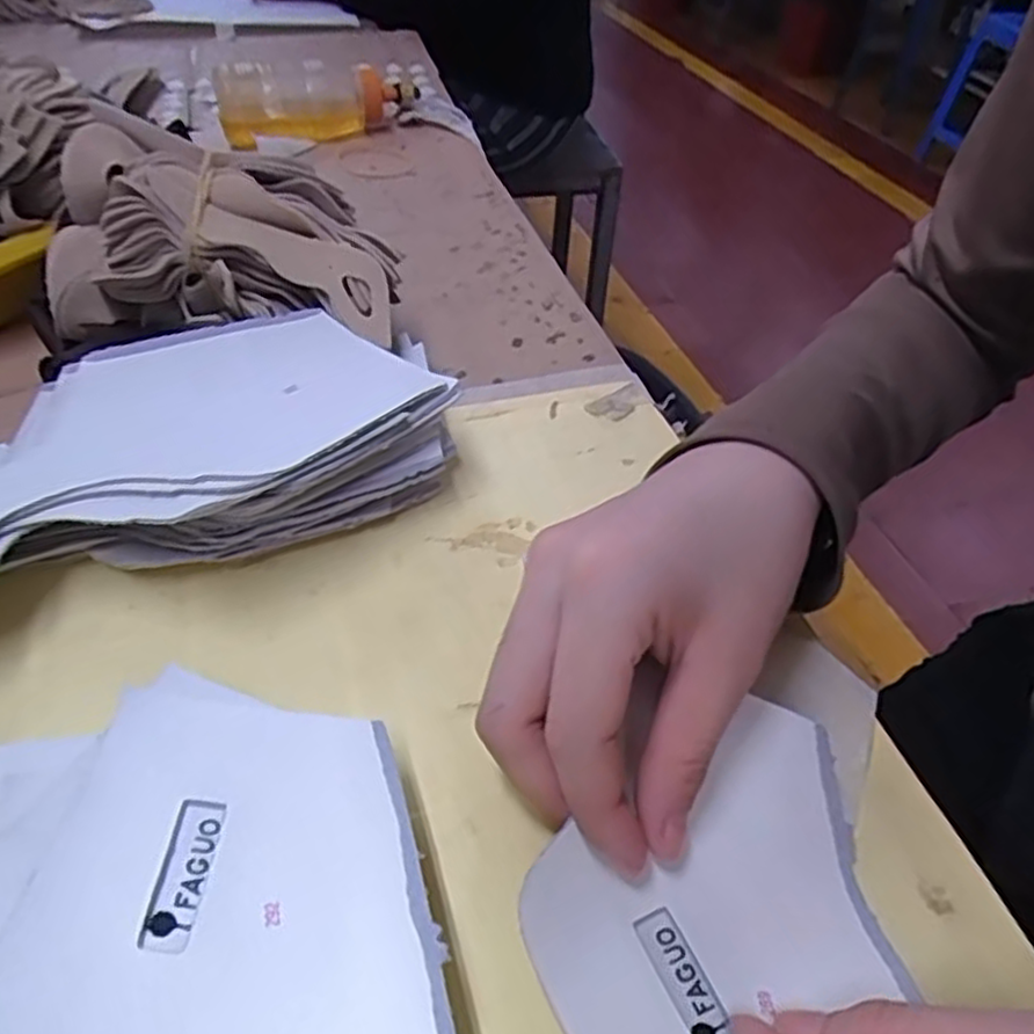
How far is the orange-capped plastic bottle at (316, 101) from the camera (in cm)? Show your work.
Endpoints: (215, 96), (417, 96)
True size ≈ 14.8 cm
Apparent size = 417 − 215 = 202 px
Focal length ≈ 810 px
Distance = focal length × true size / apparent size = 810 × 14.8 / 202 = 59.3 cm
